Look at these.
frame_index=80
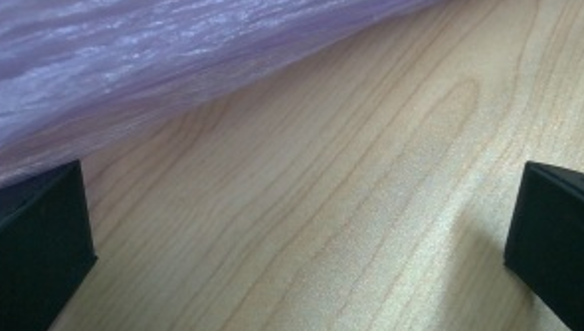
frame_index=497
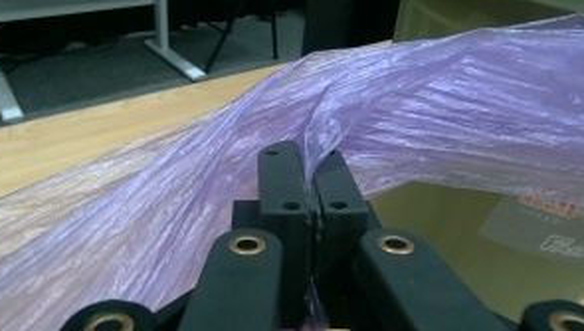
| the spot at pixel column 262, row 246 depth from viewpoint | 73 millimeters |
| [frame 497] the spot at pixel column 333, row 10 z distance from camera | 1526 millimeters |
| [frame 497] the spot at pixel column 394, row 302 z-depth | 62 millimeters |
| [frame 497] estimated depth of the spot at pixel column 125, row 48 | 2091 millimeters |
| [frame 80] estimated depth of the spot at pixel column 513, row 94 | 120 millimeters |
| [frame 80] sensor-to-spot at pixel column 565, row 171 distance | 78 millimeters |
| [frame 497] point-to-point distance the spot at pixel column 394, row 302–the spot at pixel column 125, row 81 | 1946 millimeters |
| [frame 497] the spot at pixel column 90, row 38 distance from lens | 2048 millimeters |
